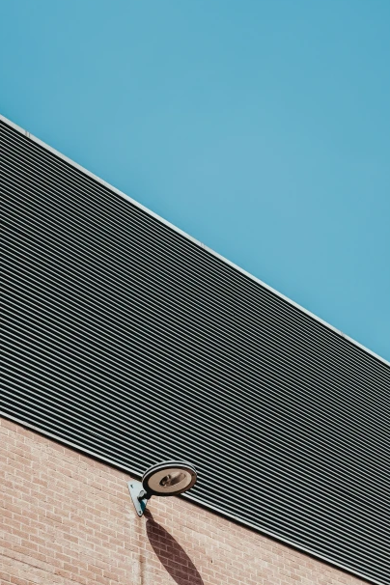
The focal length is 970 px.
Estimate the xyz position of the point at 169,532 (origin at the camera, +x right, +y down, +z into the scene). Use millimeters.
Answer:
(-302, 2832, 11491)

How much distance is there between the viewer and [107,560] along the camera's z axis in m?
10.5

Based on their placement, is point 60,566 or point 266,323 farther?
point 266,323

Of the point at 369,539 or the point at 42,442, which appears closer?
the point at 42,442

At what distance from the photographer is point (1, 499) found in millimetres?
10042

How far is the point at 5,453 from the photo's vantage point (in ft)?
34.4

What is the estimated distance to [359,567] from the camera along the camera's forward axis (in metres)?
13.7

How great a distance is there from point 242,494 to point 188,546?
1626 millimetres

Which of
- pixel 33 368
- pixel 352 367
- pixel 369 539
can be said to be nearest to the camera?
pixel 33 368

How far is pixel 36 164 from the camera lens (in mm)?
14915

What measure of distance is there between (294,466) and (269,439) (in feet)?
1.78

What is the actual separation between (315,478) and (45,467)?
518cm

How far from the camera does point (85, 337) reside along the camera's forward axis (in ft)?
42.6

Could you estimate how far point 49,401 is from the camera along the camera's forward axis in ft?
38.0

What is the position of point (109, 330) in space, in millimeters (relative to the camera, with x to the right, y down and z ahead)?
(-1184, 528, 13453)

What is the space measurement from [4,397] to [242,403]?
4.54 metres

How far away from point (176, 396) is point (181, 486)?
281 cm

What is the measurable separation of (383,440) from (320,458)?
2.12m

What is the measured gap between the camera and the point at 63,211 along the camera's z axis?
14600 mm

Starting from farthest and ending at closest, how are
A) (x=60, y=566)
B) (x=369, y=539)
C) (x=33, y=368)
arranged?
(x=369, y=539) → (x=33, y=368) → (x=60, y=566)

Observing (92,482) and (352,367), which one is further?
(352,367)

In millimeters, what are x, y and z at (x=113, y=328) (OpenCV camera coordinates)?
(-1138, 505, 13540)

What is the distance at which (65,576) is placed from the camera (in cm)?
993
